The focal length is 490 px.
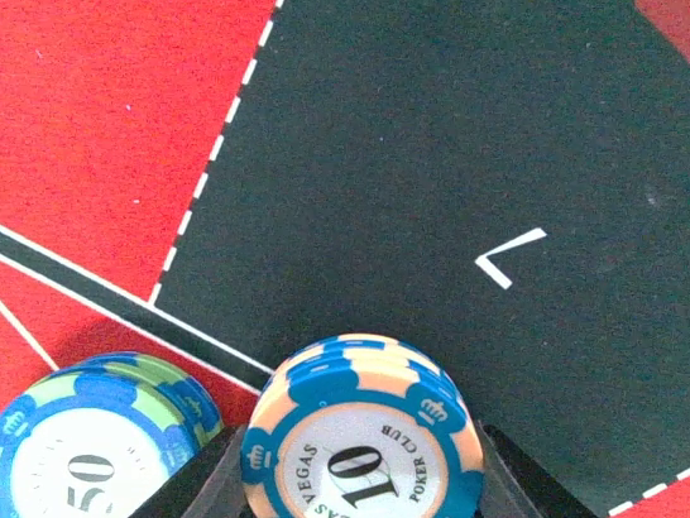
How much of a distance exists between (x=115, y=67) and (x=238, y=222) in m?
0.04

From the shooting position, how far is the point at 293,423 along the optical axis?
0.08 m

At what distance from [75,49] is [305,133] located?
4.5 cm

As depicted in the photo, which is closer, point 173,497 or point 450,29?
point 173,497

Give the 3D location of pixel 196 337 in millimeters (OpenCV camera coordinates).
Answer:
(-29, 15, 95)

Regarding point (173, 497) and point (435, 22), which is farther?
point (435, 22)

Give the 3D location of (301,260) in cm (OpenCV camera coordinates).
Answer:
(-0.8, 0.0, 9.4)

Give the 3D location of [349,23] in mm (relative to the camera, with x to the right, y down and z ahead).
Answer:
(1, -43, 92)

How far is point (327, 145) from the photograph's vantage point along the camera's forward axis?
9.3 centimetres

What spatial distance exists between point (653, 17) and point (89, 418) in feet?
0.41

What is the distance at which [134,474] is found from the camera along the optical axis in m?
0.09

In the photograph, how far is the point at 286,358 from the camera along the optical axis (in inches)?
3.74

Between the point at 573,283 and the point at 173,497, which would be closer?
the point at 173,497

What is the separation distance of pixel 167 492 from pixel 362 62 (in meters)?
0.08

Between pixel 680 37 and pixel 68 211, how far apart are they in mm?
119

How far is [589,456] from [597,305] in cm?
3.0

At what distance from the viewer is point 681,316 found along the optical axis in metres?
0.09

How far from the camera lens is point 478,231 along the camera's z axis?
93 millimetres

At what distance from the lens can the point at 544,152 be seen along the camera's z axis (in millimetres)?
92

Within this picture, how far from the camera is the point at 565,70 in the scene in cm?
9.2

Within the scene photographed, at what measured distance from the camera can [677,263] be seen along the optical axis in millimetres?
93
